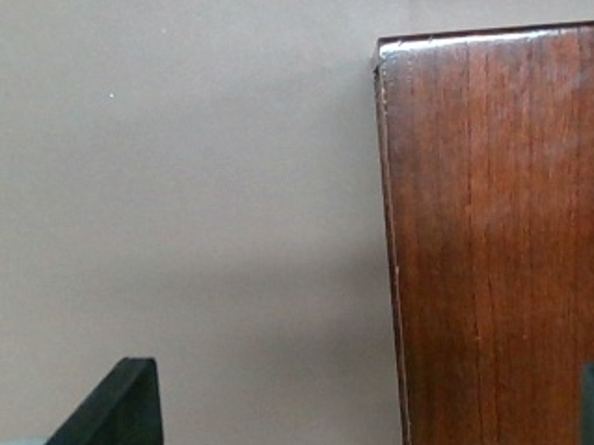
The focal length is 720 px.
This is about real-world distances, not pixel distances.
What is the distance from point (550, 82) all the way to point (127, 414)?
10.39 inches

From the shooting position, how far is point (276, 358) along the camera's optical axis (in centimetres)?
58.6

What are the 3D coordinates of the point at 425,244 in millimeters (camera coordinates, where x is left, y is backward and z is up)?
(-63, -353, -11)

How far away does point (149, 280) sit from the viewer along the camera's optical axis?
584 millimetres

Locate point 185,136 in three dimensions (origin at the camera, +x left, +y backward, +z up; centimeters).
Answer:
(8.5, -56.2, 6.7)

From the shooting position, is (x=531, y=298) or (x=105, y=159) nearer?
(x=531, y=298)

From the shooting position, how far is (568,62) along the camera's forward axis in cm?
33.2

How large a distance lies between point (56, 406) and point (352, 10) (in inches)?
15.44

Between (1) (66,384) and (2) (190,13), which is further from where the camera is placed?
(1) (66,384)

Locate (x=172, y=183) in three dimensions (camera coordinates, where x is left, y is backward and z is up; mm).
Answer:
(96, -569, 31)

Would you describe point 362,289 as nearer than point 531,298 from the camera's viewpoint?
No

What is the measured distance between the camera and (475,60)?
1.100 ft

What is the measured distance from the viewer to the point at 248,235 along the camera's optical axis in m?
0.571

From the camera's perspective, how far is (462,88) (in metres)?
0.338

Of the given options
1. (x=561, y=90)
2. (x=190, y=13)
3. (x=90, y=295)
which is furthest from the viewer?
(x=90, y=295)

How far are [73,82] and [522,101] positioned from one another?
0.362 meters

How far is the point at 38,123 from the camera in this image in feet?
1.868

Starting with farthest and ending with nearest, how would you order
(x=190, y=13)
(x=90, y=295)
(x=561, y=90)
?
1. (x=90, y=295)
2. (x=190, y=13)
3. (x=561, y=90)

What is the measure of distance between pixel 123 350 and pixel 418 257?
0.321 m

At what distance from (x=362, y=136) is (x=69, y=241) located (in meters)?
0.243

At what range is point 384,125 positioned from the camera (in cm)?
34.7

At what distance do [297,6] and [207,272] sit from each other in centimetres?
21.7

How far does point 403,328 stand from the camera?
36.2 centimetres
